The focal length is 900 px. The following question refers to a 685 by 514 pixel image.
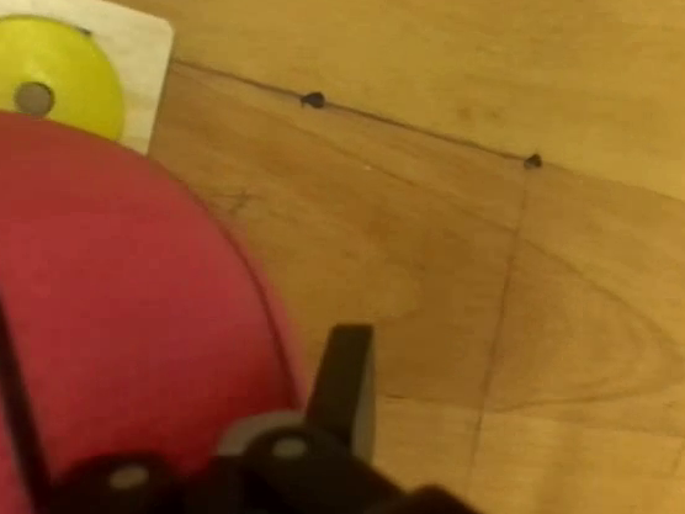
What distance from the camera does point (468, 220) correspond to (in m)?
0.258

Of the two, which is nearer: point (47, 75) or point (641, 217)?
point (47, 75)

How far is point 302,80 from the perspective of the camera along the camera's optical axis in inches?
9.47

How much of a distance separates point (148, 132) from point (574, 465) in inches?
6.28

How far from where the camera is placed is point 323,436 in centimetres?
12.1

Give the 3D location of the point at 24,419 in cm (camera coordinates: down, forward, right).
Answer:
(2.0, 11.9, -3.9)

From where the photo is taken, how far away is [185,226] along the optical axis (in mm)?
148

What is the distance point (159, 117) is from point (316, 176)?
0.139 ft

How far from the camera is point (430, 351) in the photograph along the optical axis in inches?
10.13

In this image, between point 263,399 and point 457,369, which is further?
point 457,369

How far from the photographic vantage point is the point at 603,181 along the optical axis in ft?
0.883

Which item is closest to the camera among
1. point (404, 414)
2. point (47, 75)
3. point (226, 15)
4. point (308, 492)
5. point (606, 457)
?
point (308, 492)

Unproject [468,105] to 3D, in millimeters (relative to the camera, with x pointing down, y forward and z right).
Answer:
(-43, 255, 36)

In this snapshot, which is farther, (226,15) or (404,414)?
(404,414)

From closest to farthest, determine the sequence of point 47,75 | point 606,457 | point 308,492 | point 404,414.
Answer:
point 308,492 < point 47,75 < point 404,414 < point 606,457

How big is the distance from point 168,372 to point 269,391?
0.020 metres

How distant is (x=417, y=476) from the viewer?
25.9cm

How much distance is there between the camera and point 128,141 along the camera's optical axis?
0.218 metres

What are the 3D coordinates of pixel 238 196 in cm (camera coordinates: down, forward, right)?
(-1.6, 23.8, -2.6)

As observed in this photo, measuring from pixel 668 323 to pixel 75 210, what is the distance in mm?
205

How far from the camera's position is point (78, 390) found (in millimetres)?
124

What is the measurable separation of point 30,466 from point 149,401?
18 mm

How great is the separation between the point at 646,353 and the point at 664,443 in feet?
0.102
